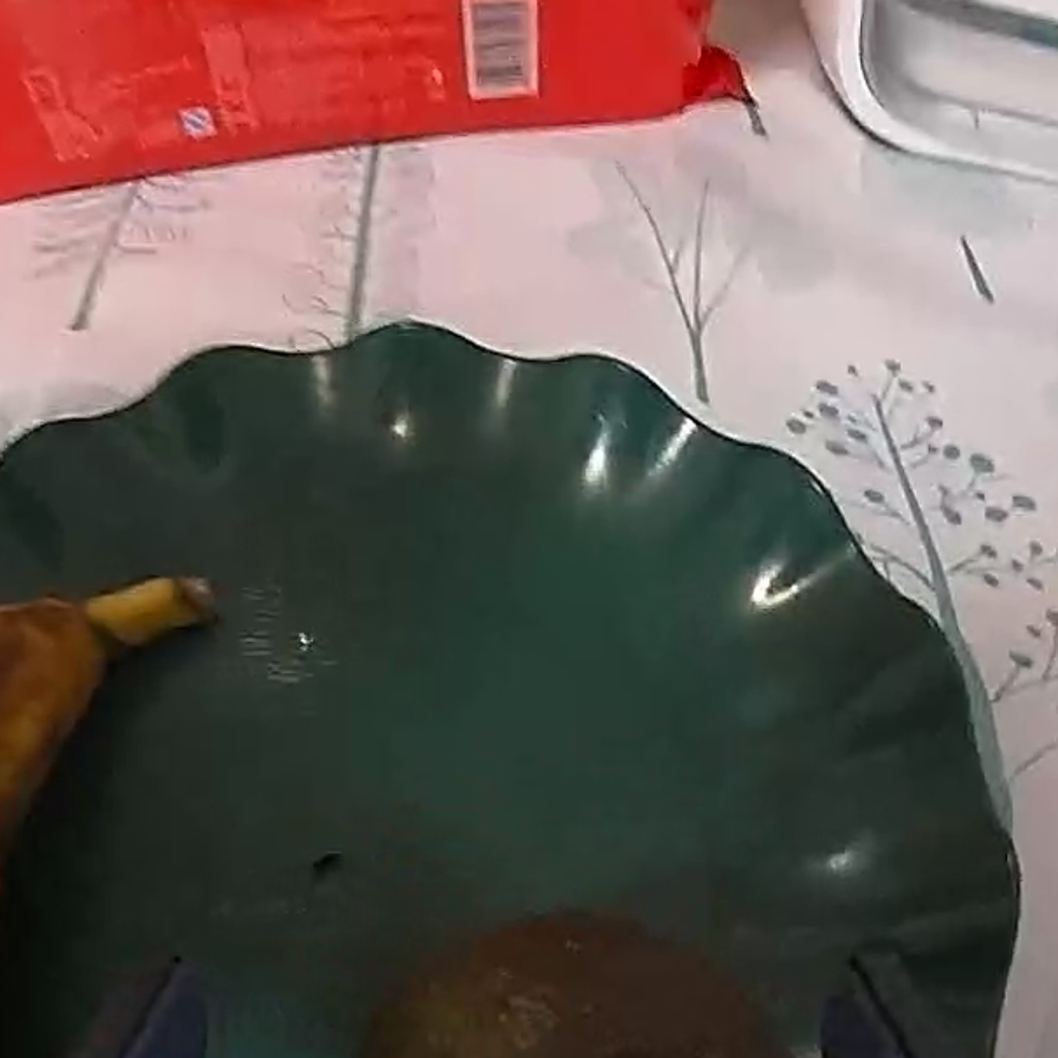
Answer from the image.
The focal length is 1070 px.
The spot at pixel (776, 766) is sixteen millimetres above the table.
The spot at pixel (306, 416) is twenty millimetres above the table.
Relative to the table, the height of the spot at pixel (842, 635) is twenty-three millimetres.
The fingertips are fifty-eight millimetres off the table.
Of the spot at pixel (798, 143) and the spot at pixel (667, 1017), the spot at pixel (667, 1017) is higher.
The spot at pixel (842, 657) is twenty-two millimetres above the table.
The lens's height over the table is one hundred eighty-eight millimetres.
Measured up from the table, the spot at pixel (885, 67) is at thirty millimetres.
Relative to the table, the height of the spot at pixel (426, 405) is twenty-one millimetres.
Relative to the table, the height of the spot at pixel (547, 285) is zero millimetres.
